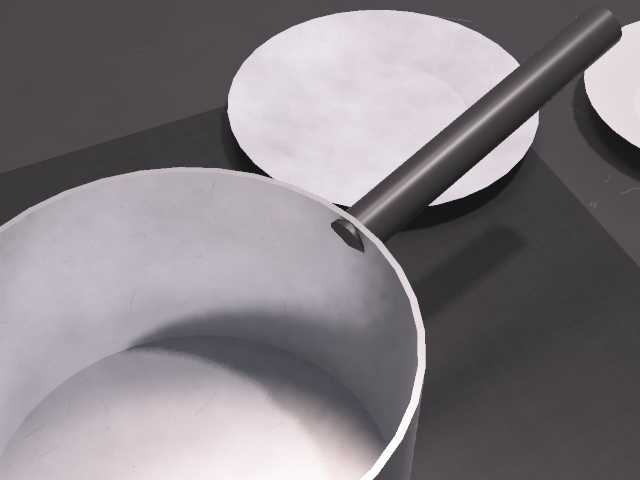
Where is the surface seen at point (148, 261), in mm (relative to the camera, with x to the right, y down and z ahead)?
(-82, 10, 571)

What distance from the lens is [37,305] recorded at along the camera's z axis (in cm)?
55.0

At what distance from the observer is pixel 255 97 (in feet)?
2.397

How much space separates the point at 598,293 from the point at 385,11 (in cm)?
25.5

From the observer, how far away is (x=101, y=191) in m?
0.533

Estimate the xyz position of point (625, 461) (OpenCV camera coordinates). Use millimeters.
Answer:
(144, 104, 564)

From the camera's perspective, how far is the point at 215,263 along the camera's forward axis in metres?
0.575

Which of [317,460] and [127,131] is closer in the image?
[317,460]

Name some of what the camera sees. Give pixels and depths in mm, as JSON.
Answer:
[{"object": "plate", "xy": [366, 100], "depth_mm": 743}]

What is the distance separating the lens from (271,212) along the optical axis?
1.779ft

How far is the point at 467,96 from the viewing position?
74.3cm

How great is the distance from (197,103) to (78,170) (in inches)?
3.57

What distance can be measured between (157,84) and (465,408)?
30.8cm

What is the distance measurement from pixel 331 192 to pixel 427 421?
0.152 m

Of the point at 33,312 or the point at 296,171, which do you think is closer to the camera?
the point at 33,312

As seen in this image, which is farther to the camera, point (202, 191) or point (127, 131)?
point (127, 131)

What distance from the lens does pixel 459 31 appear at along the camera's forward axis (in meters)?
0.772

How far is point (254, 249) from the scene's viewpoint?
0.564m
